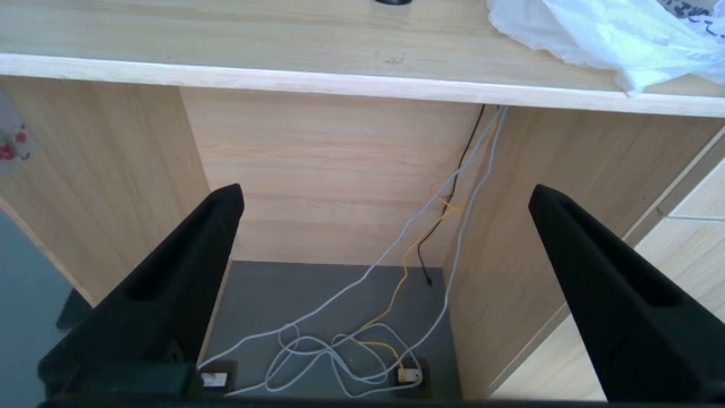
<question>Estimate depth: the spot at (x=47, y=178). I need it in inches.</question>
<answer>Around 20.3 inches</answer>
<question>What's the distance to the spot at (x=586, y=62) from the camera position (inches)?</question>
<answer>Around 13.9 inches</answer>
<question>Estimate how far from the lens the spot at (x=431, y=317) is. I need it in inches.</question>
<answer>Around 48.8 inches</answer>
